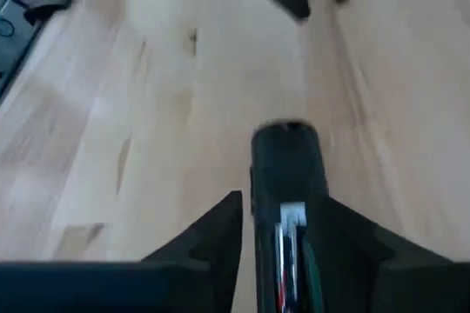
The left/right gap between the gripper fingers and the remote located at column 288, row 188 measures 8 mm to the right.
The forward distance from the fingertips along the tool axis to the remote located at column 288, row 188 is 31 mm.
